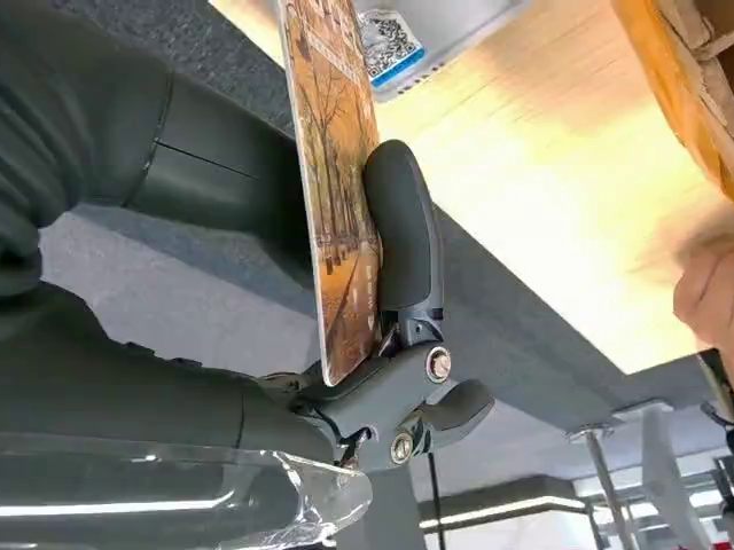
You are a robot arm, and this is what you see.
Q1. What's the z-distance of pixel (258,31) from the camera?
A1. Roughly 19.5 centimetres

Q2. What's the z-distance of pixel (569,41) from the camera?
A2. Roughly 20.3 centimetres

Q3. What's the z-distance of pixel (555,219) from the camera?
A3. Roughly 29.8 centimetres

Q4. What's the z-distance of pixel (505,54) from the camera?
A4. Roughly 20.5 centimetres

Q5. What's the z-distance of pixel (607,30) from the camera?
A5. Roughly 20.0 centimetres

Q6. What's the z-distance of pixel (524,228) from the camera?
A6. Roughly 30.2 centimetres

Q7. What's the length of the vector from pixel (506,64) to pixel (258,31)?
A7. Roughly 10.3 centimetres

